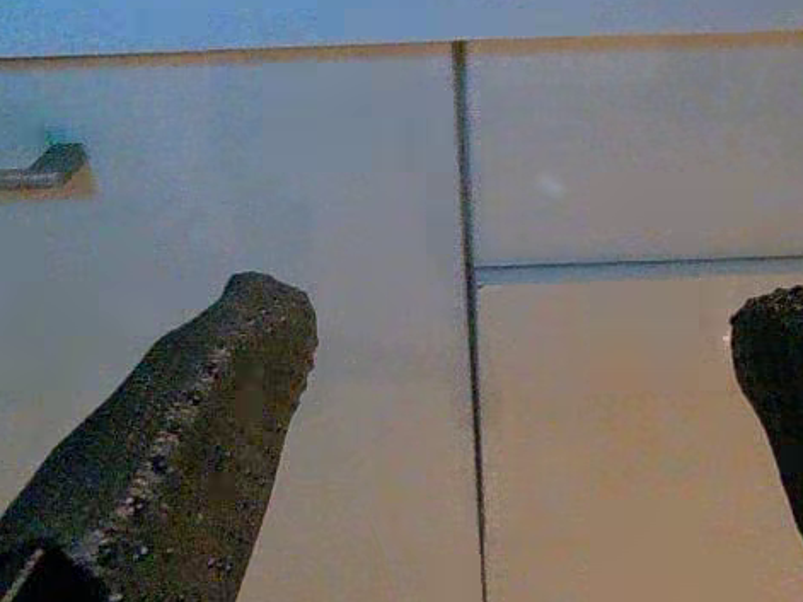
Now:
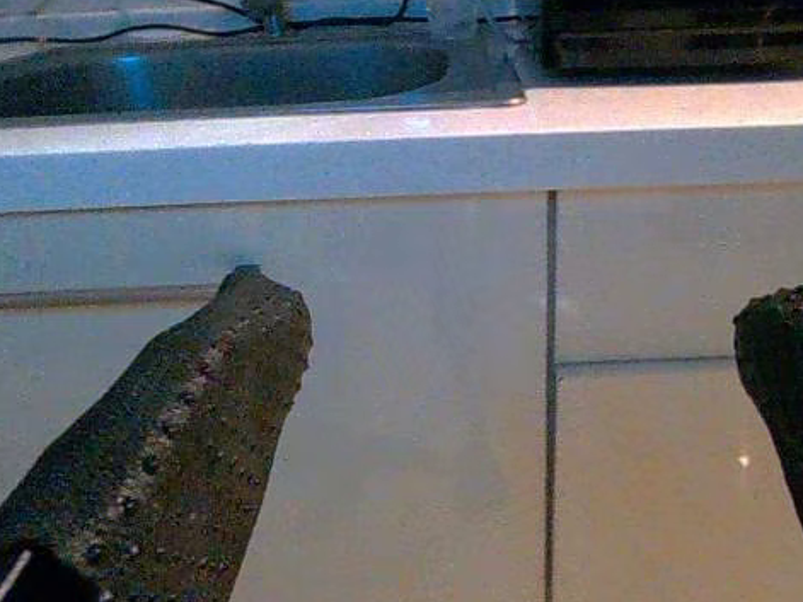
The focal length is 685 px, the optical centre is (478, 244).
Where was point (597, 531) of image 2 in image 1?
[533, 447]
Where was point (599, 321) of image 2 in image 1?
[530, 213]
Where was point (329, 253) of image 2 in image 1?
[172, 123]
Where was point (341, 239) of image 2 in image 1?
[185, 105]
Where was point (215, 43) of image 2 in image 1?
out of view
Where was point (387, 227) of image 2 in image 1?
[243, 89]
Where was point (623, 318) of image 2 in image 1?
[560, 209]
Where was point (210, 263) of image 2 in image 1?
[17, 135]
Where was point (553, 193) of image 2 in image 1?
[460, 45]
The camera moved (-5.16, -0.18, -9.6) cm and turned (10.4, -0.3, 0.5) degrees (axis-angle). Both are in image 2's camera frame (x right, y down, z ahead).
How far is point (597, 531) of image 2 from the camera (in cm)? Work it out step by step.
In image 1: (533, 447)
Lens distortion: small
Corrected for the turn = (533, 447) rotated by (-10.4, 0.3, -0.5) degrees = (543, 591)
Shift in y = 591 - 531 = 60 px
Pixels from centre = 591 - 244 = 347 px
Depth = (focal length * move down - pixels from centre * move ahead) / shift = (685 * (-0.18) - 347 * (-9.6)) / 60 = (-123.3 - (-3331.2)) / 60 = 3207.9 / 60 = 53.5 cm
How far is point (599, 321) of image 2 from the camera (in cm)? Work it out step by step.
In image 1: (530, 213)
Lens distortion: small
Corrected for the turn = (530, 213) rotated by (-10.4, 0.3, -0.5) degrees = (534, 337)
Shift in x = 534 - 599 = -65 px
Pixels from centre = 534 - 478 = 56 px
Depth = (focal length * move right - pixels from centre * move ahead) / shift = (685 * (-5.16) - 56 * (-9.6)) / (-65) = (-3534.6 - (-537.6)) / (-65) = -2997 / (-65) = 46.1 cm
